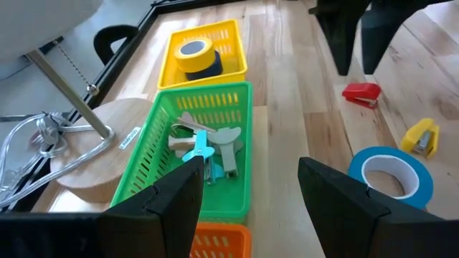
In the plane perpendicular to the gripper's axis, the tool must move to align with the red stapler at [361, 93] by 14.4 cm to the right and 0.4 cm up.
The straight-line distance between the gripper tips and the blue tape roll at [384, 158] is 16.2 cm.
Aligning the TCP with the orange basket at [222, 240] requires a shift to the left.
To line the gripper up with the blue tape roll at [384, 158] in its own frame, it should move 12.8 cm to the right and 3.9 cm down.
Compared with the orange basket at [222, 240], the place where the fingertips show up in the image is higher.
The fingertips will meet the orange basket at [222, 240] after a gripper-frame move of 1.7 cm to the left, 7.8 cm down and 3.5 cm forward.
